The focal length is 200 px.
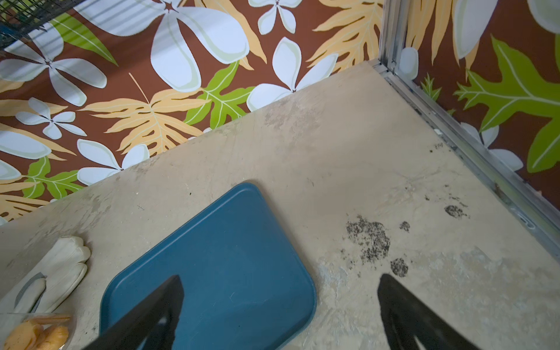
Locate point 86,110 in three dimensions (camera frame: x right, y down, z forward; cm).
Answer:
(-39.9, -12.3, 40.6)

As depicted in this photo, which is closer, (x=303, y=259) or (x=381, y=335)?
(x=381, y=335)

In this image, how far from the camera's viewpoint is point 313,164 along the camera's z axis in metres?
0.339

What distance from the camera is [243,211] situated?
1.080 ft

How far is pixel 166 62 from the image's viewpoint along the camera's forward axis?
0.374 m

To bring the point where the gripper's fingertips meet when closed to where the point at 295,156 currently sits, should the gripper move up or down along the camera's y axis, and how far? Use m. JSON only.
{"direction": "up", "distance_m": 0.081}

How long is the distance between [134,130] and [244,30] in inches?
13.02

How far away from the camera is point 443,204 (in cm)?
24.8

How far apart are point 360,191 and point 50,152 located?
0.674 metres

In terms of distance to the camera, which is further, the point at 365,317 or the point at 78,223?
the point at 78,223

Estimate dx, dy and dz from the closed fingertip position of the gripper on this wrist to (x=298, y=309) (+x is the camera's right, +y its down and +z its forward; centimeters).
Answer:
(2.3, 10.1, 14.0)

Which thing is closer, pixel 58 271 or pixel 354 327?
pixel 354 327

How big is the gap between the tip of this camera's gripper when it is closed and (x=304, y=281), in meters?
0.174

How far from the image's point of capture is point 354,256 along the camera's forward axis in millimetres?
250

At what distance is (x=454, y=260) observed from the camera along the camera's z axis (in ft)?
0.719

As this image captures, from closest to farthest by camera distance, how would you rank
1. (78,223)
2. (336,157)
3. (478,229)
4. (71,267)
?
(478,229) < (336,157) < (71,267) < (78,223)

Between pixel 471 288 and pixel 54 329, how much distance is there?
570 millimetres

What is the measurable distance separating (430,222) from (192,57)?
462mm

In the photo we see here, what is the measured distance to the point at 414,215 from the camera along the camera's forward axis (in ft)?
0.831

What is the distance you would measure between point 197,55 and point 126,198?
336 millimetres

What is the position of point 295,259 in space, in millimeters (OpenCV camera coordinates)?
(23, 106, 263)

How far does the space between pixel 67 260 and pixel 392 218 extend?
596 mm

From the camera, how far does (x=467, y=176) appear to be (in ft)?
0.838

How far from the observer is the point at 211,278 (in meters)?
0.291

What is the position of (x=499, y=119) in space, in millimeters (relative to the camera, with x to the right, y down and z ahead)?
(311, -72, 275)

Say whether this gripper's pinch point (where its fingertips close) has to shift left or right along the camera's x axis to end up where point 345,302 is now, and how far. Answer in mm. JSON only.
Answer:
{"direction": "right", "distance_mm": 77}

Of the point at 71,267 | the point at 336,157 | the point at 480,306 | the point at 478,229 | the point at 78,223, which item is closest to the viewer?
the point at 480,306
